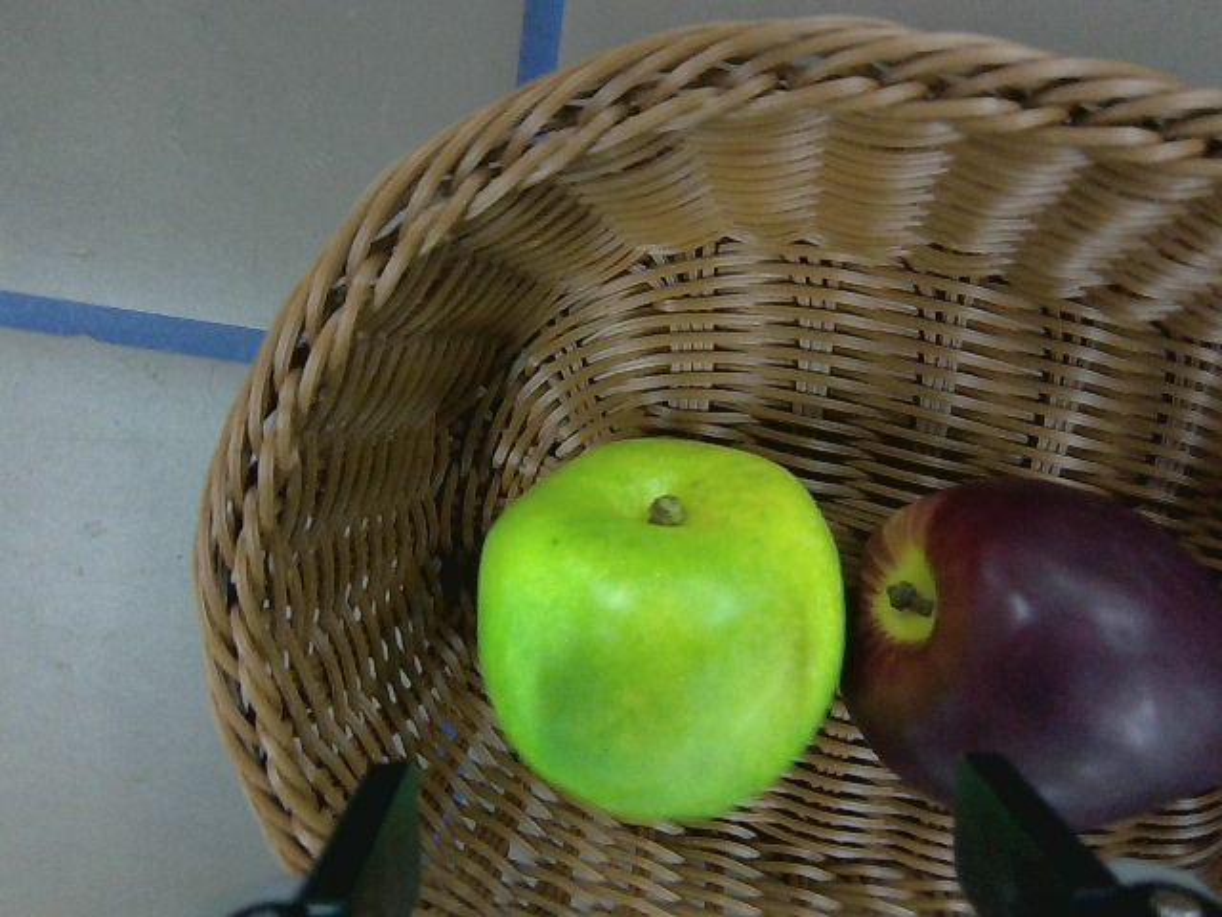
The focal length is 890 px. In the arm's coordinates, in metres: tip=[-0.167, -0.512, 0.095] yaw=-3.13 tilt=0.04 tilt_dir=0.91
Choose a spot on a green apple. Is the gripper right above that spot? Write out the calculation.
Green apple: at (613, 707)
Spot straight below the gripper: (665, 618)
Offset right in the image: about -0.012 m
Offset up in the image: about 0.004 m
Image right, in the arm's axes = (cos(yaw), sin(yaw)) = (cos(-3.13), sin(-3.13)) = (-1.000, -0.012)
Image up, in the arm's axes = (-sin(yaw), cos(yaw)) = (0.012, -1.000)
Move = offset right * image right + offset up * image up = -0.012 * (-1.000, -0.012) + 0.004 * (0.012, -1.000) = (0.012, -0.004) m
New position = tip + move = (-0.167, -0.512) + (0.012, -0.004) = (-0.155, -0.516) m
Distance to move = sqrt(0.012^2 + (-0.004)^2) = 0.013 m
Lined up (within 0.02 m)? 0.013 < 0.02, so yes
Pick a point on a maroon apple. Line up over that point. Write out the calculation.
Maroon apple: at (1033, 625)
Spot straight below the gripper: (665, 618)
Offset right in the image: about 0.075 m
Offset up in the image: about 0.018 m
Image right, in the arm's axes = (cos(yaw), sin(yaw)) = (cos(-3.13), sin(-3.13)) = (-1.000, -0.012)
Image up, in the arm's axes = (-sin(yaw), cos(yaw)) = (0.012, -1.000)
Move = offset right * image right + offset up * image up = 0.075 * (-1.000, -0.012) + 0.018 * (0.012, -1.000) = (-0.075, -0.019) m
New position = tip + move = (-0.167, -0.512) + (-0.075, -0.019) = (-0.242, -0.531) m
Distance to move = sqrt((-0.075)^2 + (-0.019)^2) = 0.077 m
Lined up already (within 0.02 m)? 0.077 >= 0.02, so no
